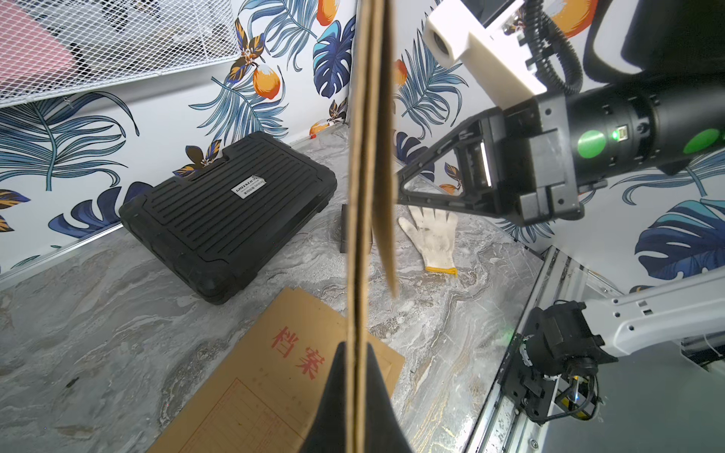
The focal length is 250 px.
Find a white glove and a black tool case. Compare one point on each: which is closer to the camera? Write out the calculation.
White glove: pixel (434, 234), depth ≈ 63.0 cm
Black tool case: pixel (215, 221), depth ≈ 48.3 cm
Compare the depths: 48.3 < 63.0
Answer: black tool case
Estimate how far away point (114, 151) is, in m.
0.479
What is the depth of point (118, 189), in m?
0.519
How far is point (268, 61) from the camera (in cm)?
61.5
